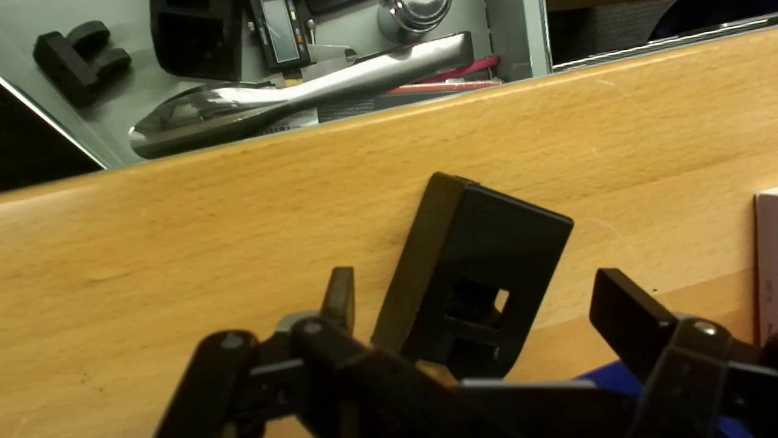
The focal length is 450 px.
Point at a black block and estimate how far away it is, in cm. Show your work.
Pixel: (484, 244)
Edge pixels: (440, 363), (504, 195)
Apparent size = sqrt((504 - 440)^2 + (363 - 195)^2) = 180 px
Real size: about 6.6 cm
Distance from the camera = focal length * real size / apparent size = 450 * 6.6 / 180 = 16.5 cm
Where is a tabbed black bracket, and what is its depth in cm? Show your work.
Pixel: (82, 69)
Edge pixels: (51, 81), (110, 33)
Apparent size = sqrt((110 - 51)^2 + (81 - 33)^2) = 76 px
Real size: about 4.6 cm
Distance from the camera = focal length * real size / apparent size = 450 * 4.6 / 76 = 27.2 cm
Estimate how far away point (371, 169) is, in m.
0.187
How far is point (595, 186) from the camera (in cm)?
20.8
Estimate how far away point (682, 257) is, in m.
0.226
